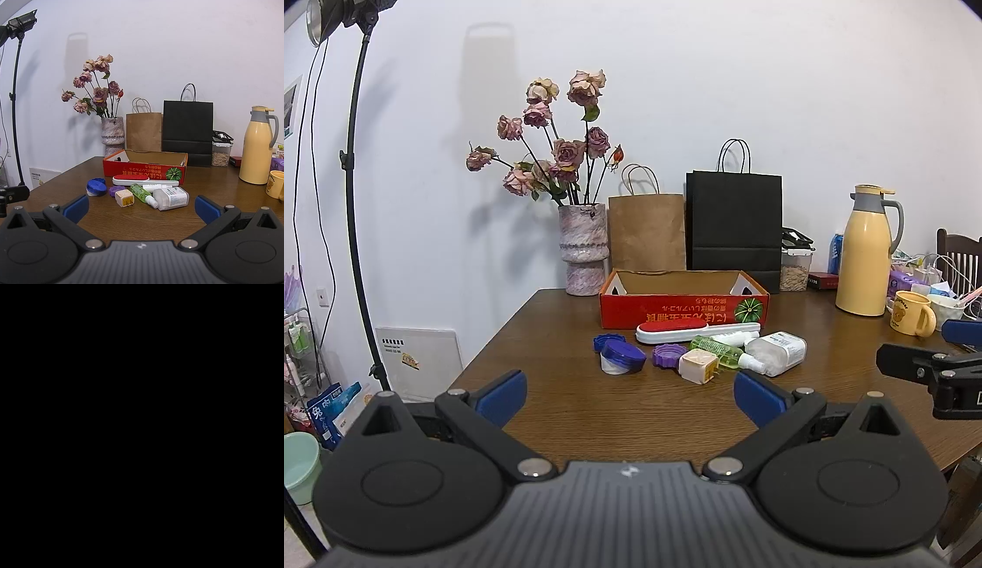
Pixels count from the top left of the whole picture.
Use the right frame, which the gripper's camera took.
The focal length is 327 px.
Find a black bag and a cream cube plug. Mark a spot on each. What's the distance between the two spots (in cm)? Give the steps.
Black bag: pixel (736, 227), depth ≈ 81.7 cm
Cream cube plug: pixel (699, 368), depth ≈ 42.9 cm
Offset across the image ≈ 32.8 cm
Depth offset = 81.7 − 42.9 = 38.8 cm
Straight-line distance = √(offset across the image² + depth offset²) = √(32.8² + 38.8²) = 50.8 cm
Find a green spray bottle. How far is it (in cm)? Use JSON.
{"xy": [727, 356], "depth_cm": 46.6}
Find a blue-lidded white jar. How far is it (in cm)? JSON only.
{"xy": [622, 357], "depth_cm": 45.4}
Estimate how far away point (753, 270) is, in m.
0.84
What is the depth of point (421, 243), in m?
0.94
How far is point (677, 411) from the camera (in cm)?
37.9
